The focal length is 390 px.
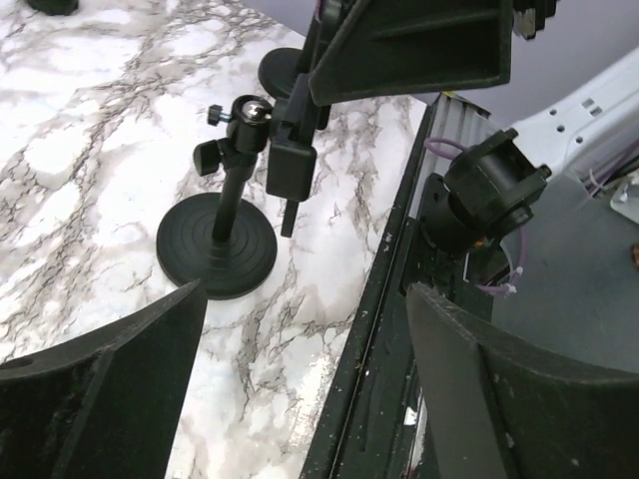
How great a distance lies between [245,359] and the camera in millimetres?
336

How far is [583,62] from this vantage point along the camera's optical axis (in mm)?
565

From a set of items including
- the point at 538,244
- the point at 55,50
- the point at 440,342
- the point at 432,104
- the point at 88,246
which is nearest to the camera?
the point at 440,342

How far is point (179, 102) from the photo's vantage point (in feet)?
1.50

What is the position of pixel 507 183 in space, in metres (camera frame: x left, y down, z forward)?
(-0.168, -0.055, 0.352)

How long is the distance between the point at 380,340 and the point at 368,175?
215 millimetres

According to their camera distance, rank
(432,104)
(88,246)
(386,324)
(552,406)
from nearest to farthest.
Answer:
(552,406) → (88,246) → (386,324) → (432,104)

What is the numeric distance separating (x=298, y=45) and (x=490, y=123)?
34.1 cm

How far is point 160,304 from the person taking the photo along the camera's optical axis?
0.12m

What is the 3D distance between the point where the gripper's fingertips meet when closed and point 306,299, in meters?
0.24

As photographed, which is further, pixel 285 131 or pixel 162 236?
pixel 162 236

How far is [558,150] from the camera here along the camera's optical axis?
0.34 metres

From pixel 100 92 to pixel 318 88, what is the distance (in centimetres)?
36.9

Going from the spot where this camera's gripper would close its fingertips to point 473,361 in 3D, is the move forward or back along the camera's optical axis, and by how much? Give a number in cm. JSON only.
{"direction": "back", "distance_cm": 6.4}

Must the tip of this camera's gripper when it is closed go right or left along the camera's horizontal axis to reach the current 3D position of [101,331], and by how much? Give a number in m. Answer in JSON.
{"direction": "left", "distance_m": 0.049}

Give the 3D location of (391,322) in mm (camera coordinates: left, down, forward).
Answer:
(-72, 81, 403)

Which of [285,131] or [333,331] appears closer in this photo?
[285,131]

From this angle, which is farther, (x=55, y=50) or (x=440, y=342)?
(x=55, y=50)

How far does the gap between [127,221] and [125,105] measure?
0.15m

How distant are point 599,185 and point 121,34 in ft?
2.45

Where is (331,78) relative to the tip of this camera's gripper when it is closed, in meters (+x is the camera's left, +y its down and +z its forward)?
(-0.010, -0.089, 0.015)

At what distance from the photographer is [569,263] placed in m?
0.53

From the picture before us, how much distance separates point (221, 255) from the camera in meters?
0.35

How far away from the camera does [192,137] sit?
437mm

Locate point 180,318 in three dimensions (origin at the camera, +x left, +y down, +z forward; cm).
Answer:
(4.6, 2.4, 12.5)

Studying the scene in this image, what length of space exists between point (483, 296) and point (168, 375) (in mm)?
414

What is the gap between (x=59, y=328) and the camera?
30.1cm
